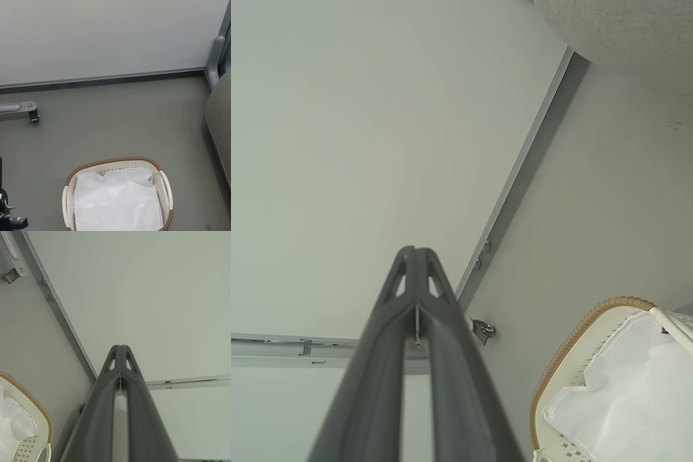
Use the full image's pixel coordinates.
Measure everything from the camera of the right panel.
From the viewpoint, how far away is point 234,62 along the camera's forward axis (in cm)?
48.5

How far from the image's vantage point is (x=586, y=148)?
2.269ft

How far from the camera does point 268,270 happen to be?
71.5 centimetres

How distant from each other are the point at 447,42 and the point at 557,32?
0.276m

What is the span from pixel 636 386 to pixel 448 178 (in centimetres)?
50.4

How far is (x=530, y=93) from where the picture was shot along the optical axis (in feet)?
2.256

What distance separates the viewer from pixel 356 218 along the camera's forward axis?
72.0 centimetres

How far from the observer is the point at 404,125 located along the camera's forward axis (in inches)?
25.30

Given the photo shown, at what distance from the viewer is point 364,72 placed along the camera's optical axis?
0.566 m

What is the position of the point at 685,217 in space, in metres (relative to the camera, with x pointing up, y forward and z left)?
(0.019, 0.506, -0.316)

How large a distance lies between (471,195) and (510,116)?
0.196m

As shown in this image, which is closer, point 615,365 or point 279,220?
point 615,365

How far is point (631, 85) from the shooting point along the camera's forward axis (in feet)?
2.015

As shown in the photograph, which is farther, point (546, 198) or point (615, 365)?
point (546, 198)

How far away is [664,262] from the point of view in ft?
1.715

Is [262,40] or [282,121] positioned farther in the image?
[282,121]

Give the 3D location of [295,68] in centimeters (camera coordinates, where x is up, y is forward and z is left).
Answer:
(29.7, 52.4, 29.9)

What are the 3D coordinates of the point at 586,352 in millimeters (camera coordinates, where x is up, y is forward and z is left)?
(-169, 474, -171)

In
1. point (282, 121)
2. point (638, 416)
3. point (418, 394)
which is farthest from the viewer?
point (418, 394)

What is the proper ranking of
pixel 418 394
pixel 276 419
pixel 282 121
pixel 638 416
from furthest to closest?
pixel 418 394
pixel 276 419
pixel 282 121
pixel 638 416

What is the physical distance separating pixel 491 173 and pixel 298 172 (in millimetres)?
435

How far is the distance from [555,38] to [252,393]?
39.64 inches

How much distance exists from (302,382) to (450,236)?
52.6 centimetres
